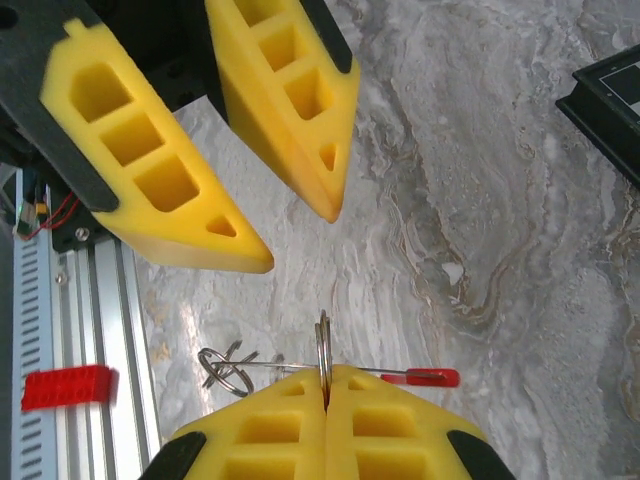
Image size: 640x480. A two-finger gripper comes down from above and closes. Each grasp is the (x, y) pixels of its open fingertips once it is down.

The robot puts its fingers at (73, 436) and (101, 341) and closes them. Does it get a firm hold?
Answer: Yes

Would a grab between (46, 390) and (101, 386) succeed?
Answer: No

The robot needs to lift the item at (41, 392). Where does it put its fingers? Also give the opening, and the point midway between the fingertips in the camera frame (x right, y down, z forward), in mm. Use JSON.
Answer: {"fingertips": [[69, 420], [77, 358]], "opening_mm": 53, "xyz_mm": [-223, 133, 348]}

